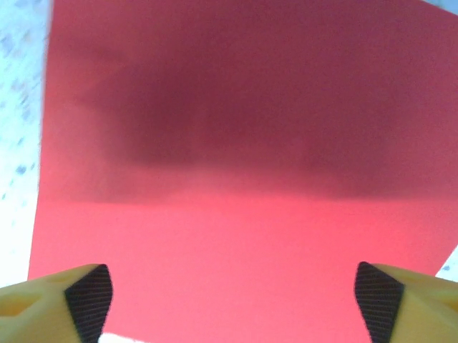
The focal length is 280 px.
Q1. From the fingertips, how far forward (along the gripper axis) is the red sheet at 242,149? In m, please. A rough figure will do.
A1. About 0.04 m.

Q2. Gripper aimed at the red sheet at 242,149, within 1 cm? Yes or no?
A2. No.

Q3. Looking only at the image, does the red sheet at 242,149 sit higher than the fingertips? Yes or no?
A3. Yes.

